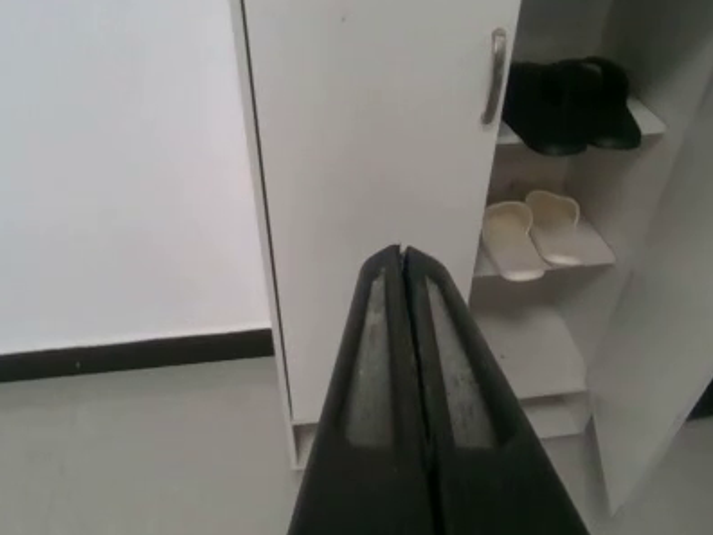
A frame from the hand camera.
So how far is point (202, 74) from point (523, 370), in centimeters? 74.6
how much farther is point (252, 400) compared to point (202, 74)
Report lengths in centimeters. 30.8
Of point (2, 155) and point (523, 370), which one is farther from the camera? point (523, 370)
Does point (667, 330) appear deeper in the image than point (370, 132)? Yes
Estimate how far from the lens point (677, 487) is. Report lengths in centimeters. 108.0
